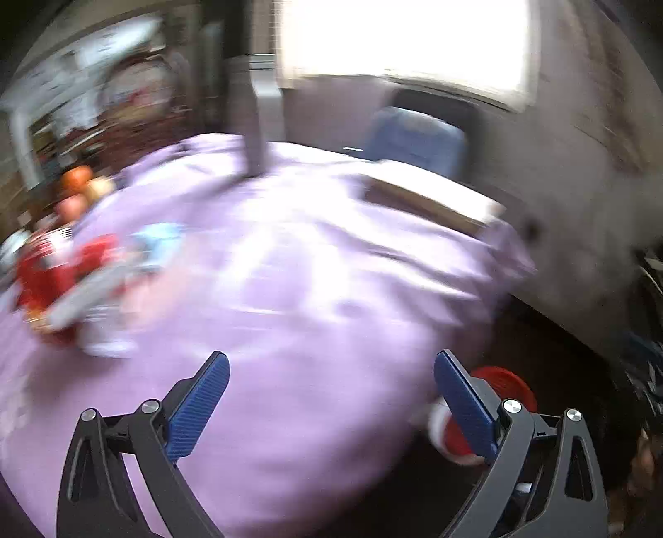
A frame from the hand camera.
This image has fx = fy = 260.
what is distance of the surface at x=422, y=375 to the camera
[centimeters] Close to 14.5 centimeters.
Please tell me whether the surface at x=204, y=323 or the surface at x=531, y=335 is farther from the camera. The surface at x=531, y=335 is farther.
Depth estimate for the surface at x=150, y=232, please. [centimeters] The depth is 22.2 centimeters.
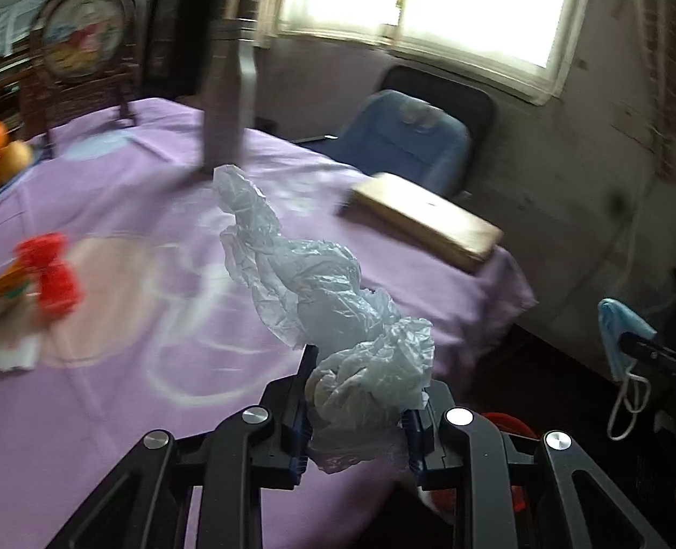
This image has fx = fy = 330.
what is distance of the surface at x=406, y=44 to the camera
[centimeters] Close to 93.0 centimeters.
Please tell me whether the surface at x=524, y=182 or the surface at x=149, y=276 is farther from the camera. The surface at x=524, y=182 is farther.
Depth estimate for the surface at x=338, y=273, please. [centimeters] The depth is 10.6 centimeters.
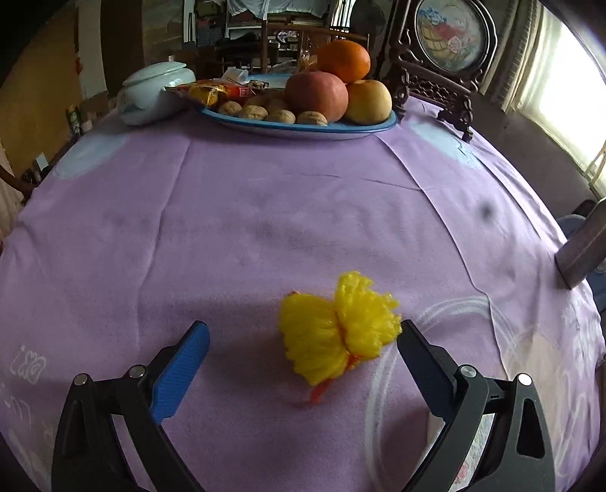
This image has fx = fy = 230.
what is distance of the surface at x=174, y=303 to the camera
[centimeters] Close to 11.8 centimeters.
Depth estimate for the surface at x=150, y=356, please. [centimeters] The depth is 9.8 centimeters.
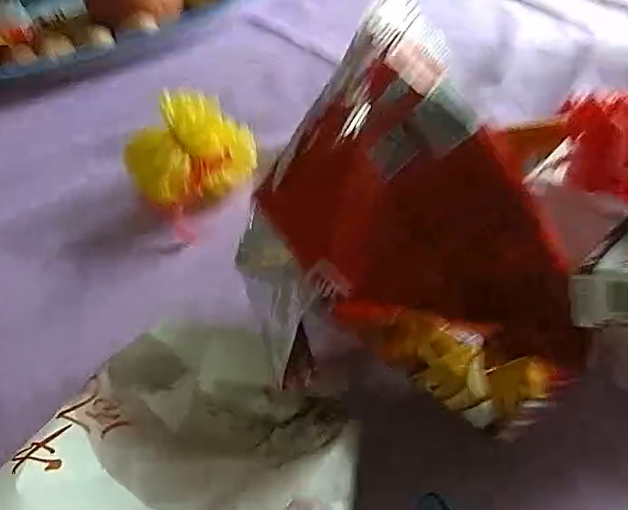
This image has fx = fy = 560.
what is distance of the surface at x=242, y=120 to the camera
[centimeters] Close to 30.5 centimeters.
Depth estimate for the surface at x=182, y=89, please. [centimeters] The depth is 35.0 centimeters.
